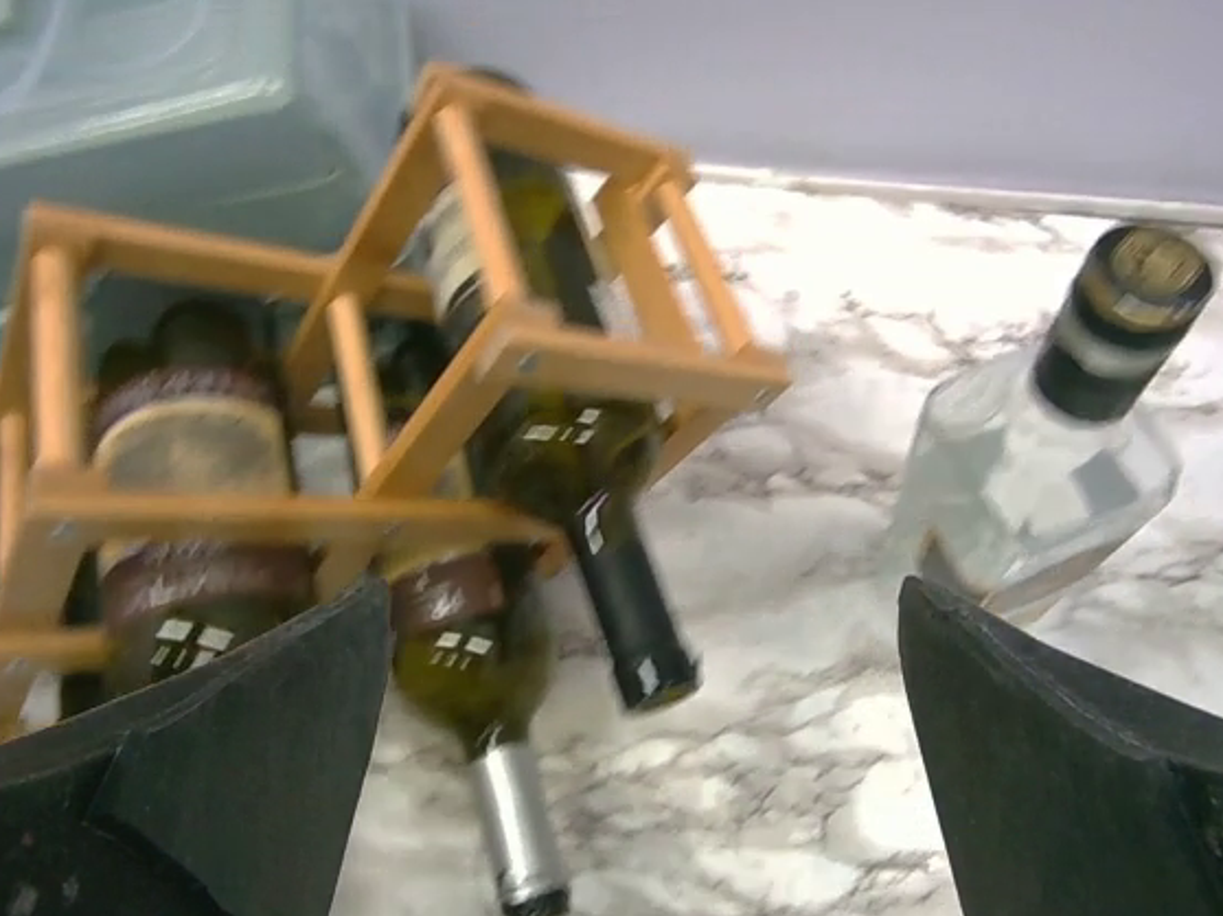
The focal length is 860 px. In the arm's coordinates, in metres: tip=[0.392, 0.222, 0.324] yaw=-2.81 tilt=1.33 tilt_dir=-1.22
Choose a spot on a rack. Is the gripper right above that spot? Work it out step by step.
Rack: pixel (47, 509)
Spot straight below the gripper: (740, 804)
Offset right in the image ≈ -0.192 m
Offset up in the image ≈ 0.062 m
Image right, in the arm's axes = (cos(yaw), sin(yaw)) = (cos(-2.81), sin(-2.81)) = (-0.946, -0.326)
Image up, in the arm's axes = (-sin(yaw), cos(yaw)) = (0.326, -0.946)
Move = offset right × image right + offset up × image up = -0.192 × (-0.946, -0.326) + 0.062 × (0.326, -0.946) = (0.202, 0.004) m
New position = tip + move = (0.392, 0.222) + (0.202, 0.004) = (0.594, 0.226) m
Length of the move = √(0.202² + 0.004²) = 0.202 m
Lined up (within 0.02 m)? 0.202 ≥ 0.02, so no
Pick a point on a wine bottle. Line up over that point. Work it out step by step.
Wine bottle: pixel (476, 656)
Spot straight below the gripper: (740, 804)
Offset right in the image ≈ -0.102 m
Offset up in the image ≈ 0.050 m
Image right, in the arm's axes = (cos(yaw), sin(yaw)) = (cos(-2.81), sin(-2.81)) = (-0.946, -0.326)
Image up, in the arm's axes = (-sin(yaw), cos(yaw)) = (0.326, -0.946)
Move = offset right × image right + offset up × image up = -0.102 × (-0.946, -0.326) + 0.050 × (0.326, -0.946) = (0.113, -0.014) m
New position = tip + move = (0.392, 0.222) + (0.113, -0.014) = (0.505, 0.208) m
Length of the move = √(0.113² + (-0.014)²) = 0.114 m
Already lined up (within 0.02 m)? 0.114 ≥ 0.02, so no
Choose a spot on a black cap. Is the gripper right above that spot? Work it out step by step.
Black cap: pixel (524, 914)
Spot straight below the gripper: (740, 804)
Offset right in the image ≈ -0.080 m
Offset up in the image ≈ -0.049 m
Image right, in the arm's axes = (cos(yaw), sin(yaw)) = (cos(-2.81), sin(-2.81)) = (-0.946, -0.326)
Image up, in the arm's axes = (-sin(yaw), cos(yaw)) = (0.326, -0.946)
Move = offset right × image right + offset up × image up = -0.080 × (-0.946, -0.326) + (-0.049) × (0.326, -0.946) = (0.060, 0.072) m
New position = tip + move = (0.392, 0.222) + (0.060, 0.072) = (0.452, 0.294) m
Length of the move = √(0.060² + 0.072²) = 0.094 m
Lined up (within 0.02 m)? 0.094 ≥ 0.02, so no
